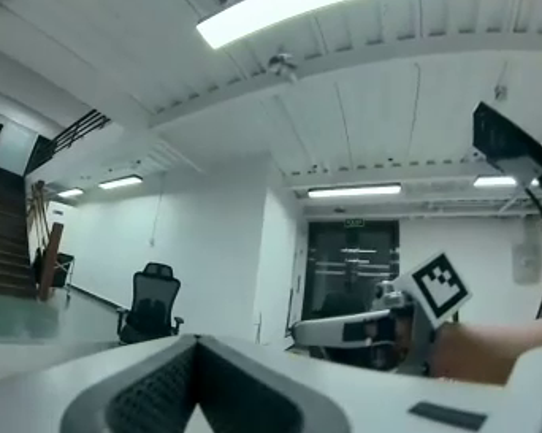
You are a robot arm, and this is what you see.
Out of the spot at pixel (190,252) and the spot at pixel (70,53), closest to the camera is the spot at pixel (70,53).
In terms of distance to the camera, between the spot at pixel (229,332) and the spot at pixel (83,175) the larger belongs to the spot at pixel (83,175).
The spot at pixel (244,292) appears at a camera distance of 2.8 m.
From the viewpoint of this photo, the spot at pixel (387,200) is 4.4 m away.
